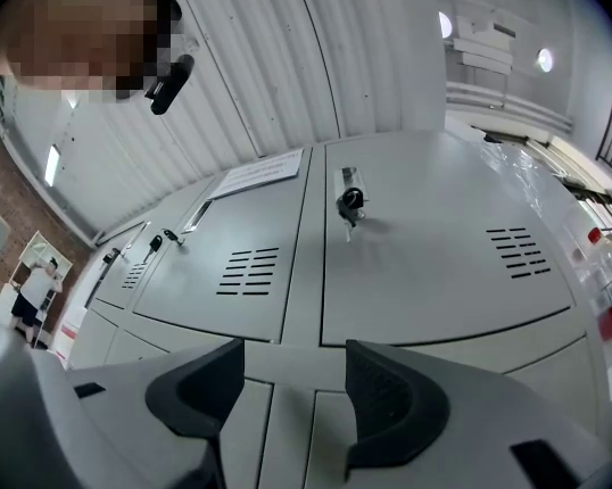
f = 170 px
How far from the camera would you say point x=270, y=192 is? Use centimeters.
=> 28.5
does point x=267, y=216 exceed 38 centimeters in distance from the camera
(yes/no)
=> no
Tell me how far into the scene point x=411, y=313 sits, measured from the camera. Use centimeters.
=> 11.1
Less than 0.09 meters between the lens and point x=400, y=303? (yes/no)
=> no
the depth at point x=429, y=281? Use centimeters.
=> 12.2
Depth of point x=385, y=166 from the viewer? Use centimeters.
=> 25.0
